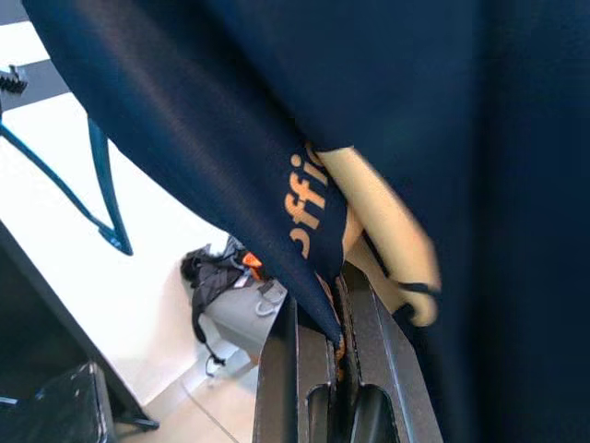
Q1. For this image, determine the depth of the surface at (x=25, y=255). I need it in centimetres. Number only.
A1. 87

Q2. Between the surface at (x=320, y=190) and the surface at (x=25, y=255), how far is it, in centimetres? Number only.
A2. 101

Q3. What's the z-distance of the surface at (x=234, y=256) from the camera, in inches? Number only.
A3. 39

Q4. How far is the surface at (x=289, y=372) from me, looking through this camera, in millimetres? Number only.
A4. 67

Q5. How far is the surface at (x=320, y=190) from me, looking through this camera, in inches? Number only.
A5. 4

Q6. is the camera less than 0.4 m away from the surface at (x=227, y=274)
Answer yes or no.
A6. No

